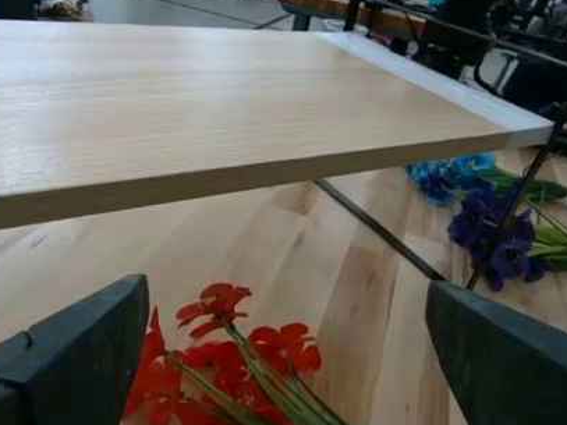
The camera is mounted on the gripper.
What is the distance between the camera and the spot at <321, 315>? About 31.7 cm from the camera.
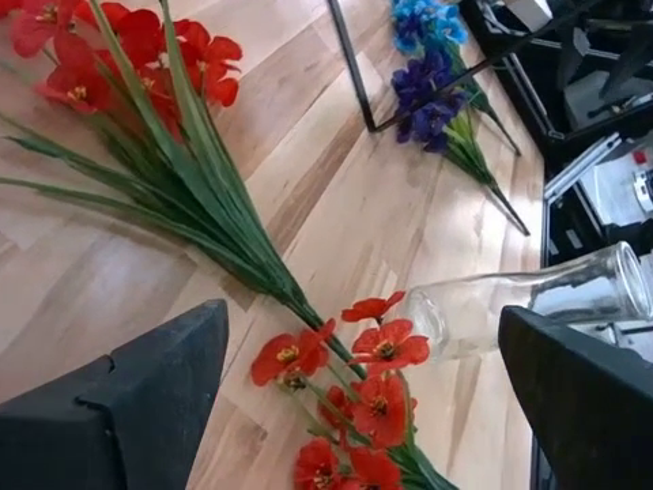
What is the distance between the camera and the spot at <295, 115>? About 30.1 cm from the camera.
